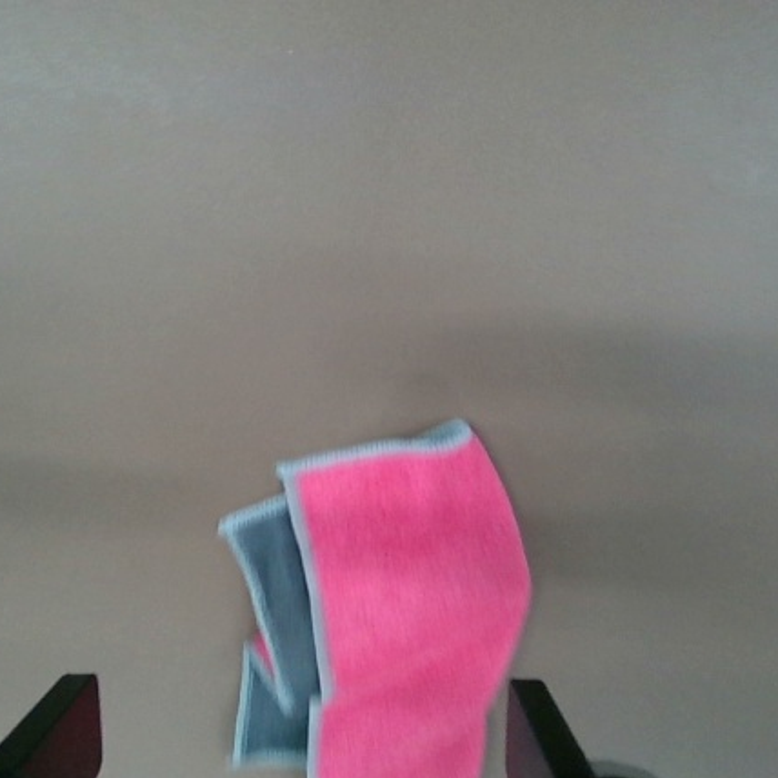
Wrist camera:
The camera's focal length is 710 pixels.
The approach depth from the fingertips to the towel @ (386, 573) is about 176mm.
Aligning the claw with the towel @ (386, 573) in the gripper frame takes 27mm to the right and 26mm down.
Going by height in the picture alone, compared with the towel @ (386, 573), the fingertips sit lower.
